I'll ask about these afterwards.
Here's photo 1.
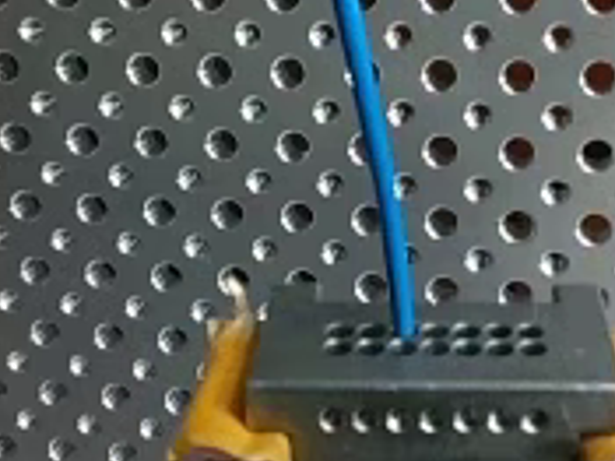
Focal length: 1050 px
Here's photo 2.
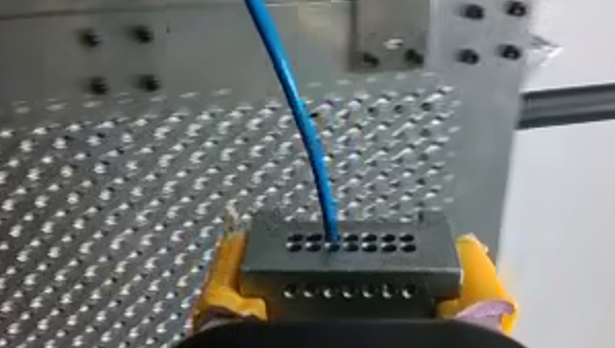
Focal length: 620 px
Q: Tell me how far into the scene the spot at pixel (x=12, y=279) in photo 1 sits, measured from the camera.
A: 32.3 centimeters
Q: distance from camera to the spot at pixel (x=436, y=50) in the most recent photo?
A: 41.2 centimeters
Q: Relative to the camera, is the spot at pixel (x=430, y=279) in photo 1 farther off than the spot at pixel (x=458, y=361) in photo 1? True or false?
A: true
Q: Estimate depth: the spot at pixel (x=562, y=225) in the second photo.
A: 147.7 centimeters
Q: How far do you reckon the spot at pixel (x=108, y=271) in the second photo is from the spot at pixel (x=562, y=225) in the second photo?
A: 127.8 centimeters
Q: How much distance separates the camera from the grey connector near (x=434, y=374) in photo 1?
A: 11.3 centimeters
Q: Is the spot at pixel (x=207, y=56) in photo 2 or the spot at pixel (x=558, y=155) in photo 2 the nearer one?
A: the spot at pixel (x=207, y=56) in photo 2
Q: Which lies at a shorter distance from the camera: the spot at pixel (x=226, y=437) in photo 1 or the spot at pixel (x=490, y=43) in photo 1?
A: the spot at pixel (x=226, y=437) in photo 1
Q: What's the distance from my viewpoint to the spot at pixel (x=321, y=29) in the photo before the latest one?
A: 27.4 centimeters
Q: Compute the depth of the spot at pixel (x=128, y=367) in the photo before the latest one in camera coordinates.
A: 32.4 centimeters
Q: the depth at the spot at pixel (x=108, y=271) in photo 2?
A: 45.1 centimeters
